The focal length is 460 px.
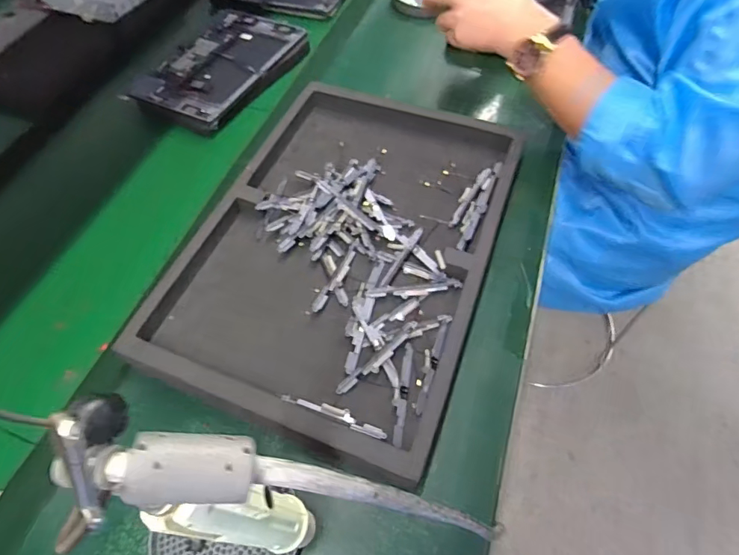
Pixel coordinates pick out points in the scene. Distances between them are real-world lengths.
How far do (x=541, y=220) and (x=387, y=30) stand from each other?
42.8cm

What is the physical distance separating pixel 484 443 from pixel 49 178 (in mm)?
653

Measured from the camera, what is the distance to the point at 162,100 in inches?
25.44

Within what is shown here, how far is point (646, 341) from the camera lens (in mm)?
1183

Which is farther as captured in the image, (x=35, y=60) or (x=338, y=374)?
(x=35, y=60)

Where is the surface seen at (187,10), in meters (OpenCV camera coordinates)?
(-0.336, -0.492, 0.824)

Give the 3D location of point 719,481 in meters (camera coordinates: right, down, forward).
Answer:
(0.733, 0.428, 1.021)

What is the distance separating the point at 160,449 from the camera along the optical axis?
12.8cm

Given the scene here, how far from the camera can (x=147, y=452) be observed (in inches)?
4.98

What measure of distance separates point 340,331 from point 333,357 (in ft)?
0.090

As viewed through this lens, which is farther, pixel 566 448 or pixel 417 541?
pixel 566 448

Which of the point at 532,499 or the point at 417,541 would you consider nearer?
the point at 417,541

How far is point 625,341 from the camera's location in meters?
1.199

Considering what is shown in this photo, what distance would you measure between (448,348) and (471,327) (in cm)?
6.2

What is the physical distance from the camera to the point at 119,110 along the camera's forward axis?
68.9 centimetres

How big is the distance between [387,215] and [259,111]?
282 mm

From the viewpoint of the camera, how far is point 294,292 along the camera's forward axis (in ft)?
1.542

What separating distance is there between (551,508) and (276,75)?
0.999 metres

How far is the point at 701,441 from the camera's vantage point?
3.501ft

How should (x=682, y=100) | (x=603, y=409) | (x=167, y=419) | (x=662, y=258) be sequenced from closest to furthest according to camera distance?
(x=167, y=419), (x=682, y=100), (x=662, y=258), (x=603, y=409)

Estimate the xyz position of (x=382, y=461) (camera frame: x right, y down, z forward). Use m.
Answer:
(0.010, 0.144, 0.359)

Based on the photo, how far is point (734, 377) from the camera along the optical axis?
3.699 feet

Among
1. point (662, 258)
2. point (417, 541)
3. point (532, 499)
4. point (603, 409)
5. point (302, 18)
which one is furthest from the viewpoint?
point (603, 409)
